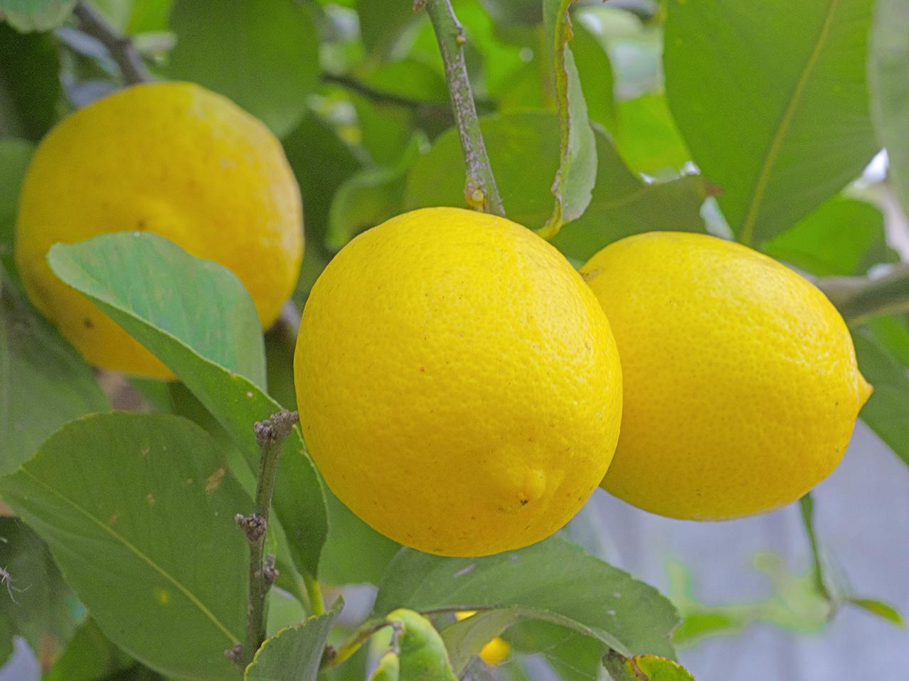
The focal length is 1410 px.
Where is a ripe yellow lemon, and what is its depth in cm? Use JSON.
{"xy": [458, 382], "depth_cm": 26.6}
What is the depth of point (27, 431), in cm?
35.2
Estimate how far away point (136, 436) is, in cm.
31.7
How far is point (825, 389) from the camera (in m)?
0.307
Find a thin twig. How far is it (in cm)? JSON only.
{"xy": [260, 527], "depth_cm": 28.2}
